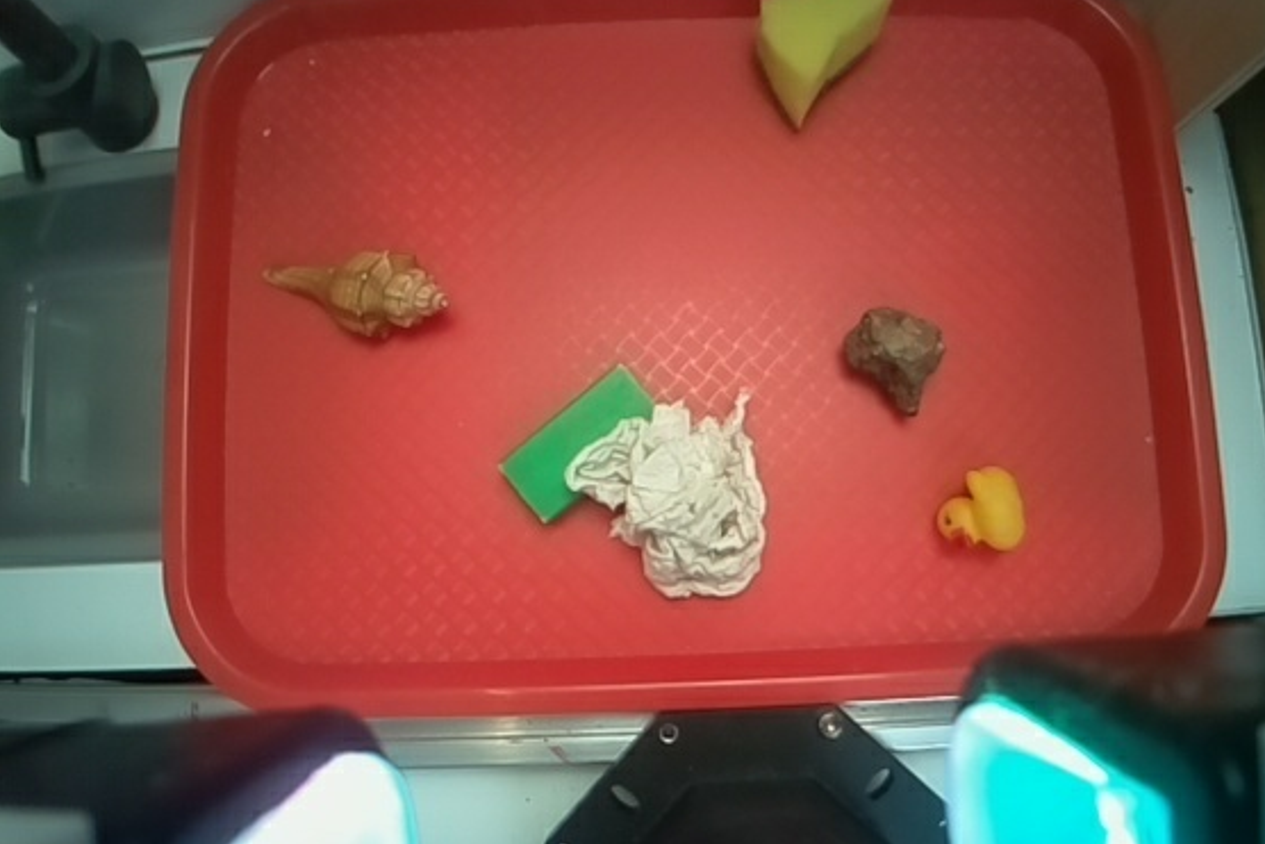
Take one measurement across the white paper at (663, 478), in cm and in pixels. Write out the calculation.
Actual size: about 7.3 cm
Edges: (656, 406), (677, 598)
Size in pixels = sqrt((677 - 656)^2 + (598 - 406)^2) = 193 px
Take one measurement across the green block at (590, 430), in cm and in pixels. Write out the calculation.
Actual size: about 6.2 cm
Edges: (521, 500), (638, 383)
Size in pixels = sqrt((638 - 521)^2 + (500 - 383)^2) = 165 px
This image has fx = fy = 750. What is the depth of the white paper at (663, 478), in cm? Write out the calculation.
Distance from the camera = focal length * actual size / size in pixels = 750 * 7.3 / 193 = 28.4 cm
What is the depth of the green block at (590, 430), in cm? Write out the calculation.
Distance from the camera = focal length * actual size / size in pixels = 750 * 6.2 / 165 = 28.2 cm
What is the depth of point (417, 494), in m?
0.292
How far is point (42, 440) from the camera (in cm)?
29.1
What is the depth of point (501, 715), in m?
0.276
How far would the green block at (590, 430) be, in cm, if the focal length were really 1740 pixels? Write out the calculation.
Distance from the camera = focal length * actual size / size in pixels = 1740 * 6.2 / 165 = 65.4 cm
